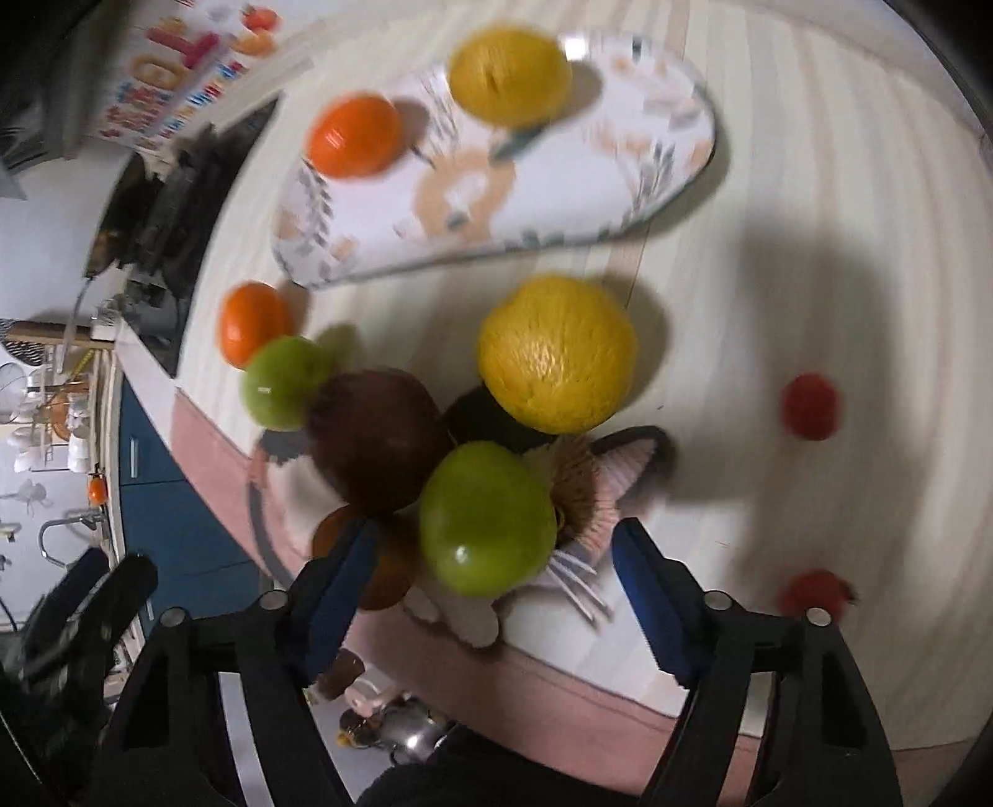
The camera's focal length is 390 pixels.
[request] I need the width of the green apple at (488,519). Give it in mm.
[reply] 56 millimetres or so.
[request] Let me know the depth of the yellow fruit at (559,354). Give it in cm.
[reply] About 11.6 centimetres.
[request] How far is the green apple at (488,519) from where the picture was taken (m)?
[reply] That's 0.128 metres.
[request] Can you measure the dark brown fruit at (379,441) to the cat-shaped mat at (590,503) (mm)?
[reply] Just about 92 millimetres.
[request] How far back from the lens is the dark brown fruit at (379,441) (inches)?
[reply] It's about 5.6 inches away.
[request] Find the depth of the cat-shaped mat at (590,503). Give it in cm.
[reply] I'd estimate 16.1 centimetres.
